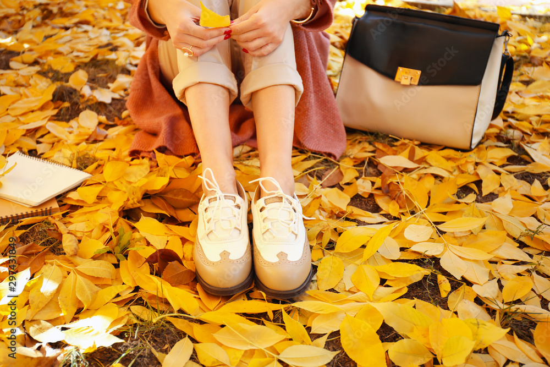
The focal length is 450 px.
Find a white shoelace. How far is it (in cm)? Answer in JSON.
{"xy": [219, 208], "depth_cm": 75.0}
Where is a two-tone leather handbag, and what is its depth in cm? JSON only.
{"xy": [423, 76], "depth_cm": 103.4}
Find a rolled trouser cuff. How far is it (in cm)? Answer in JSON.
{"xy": [204, 77], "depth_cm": 79.9}
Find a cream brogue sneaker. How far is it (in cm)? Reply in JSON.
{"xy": [223, 241], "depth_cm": 72.4}
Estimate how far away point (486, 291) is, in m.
0.722
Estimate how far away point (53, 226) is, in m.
0.841
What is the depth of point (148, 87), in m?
1.110
